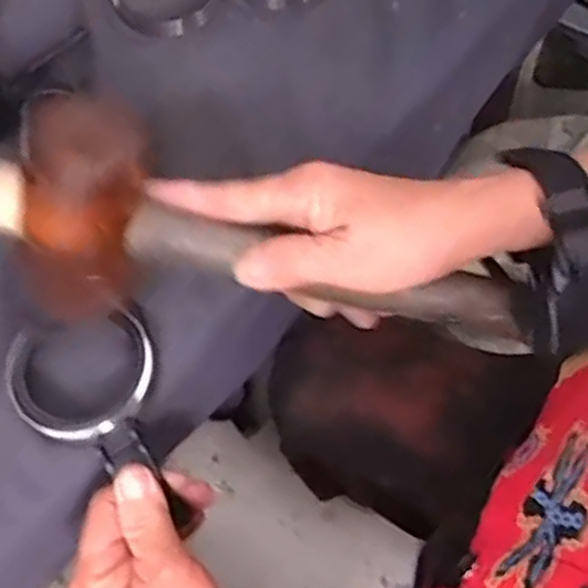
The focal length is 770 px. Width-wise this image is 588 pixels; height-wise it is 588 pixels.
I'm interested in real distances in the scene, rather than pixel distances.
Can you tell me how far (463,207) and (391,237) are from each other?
0.116 ft

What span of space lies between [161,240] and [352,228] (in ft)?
0.296

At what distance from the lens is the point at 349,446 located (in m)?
0.483

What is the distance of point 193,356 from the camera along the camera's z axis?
1.436 ft

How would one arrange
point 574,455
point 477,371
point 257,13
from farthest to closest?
point 257,13 > point 477,371 > point 574,455

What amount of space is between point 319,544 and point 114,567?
49.6cm

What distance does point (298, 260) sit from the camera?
34.5 centimetres

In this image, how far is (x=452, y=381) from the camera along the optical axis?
0.456 m

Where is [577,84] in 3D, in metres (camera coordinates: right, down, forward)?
(0.420, -0.310, 1.104)

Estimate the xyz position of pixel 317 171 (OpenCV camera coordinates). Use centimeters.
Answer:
(1.1, -5.6, 34.7)

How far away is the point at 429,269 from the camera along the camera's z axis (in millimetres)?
341

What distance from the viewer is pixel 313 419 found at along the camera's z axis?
1.594ft

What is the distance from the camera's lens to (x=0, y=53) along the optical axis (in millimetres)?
489

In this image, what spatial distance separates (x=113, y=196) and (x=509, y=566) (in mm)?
237

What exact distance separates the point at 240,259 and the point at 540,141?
0.440m

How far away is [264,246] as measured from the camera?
0.352 meters

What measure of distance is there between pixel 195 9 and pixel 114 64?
0.066m

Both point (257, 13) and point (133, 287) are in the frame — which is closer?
point (133, 287)

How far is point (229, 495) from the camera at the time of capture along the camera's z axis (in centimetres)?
85.2

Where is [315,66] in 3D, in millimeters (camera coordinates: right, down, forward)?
(14, -145, 484)

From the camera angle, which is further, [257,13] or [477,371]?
[257,13]

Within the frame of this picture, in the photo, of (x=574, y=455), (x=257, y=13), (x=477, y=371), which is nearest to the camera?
(x=574, y=455)

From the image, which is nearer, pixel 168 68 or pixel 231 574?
pixel 168 68
